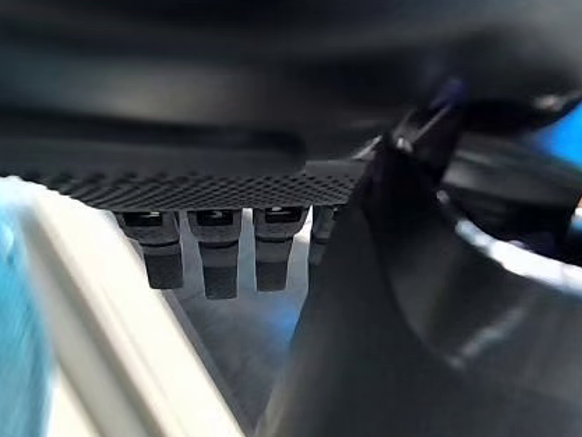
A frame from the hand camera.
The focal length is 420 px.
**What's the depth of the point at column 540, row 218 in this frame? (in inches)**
Roughly 2.5 inches.

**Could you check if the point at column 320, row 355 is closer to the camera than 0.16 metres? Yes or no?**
Yes.

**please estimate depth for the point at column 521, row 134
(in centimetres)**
5.9 centimetres or so.

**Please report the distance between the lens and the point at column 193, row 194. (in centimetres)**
Approximately 9.2 centimetres.

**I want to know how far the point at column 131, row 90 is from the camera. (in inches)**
It's 2.3 inches away.

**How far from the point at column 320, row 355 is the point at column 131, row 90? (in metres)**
The distance is about 0.049 metres.

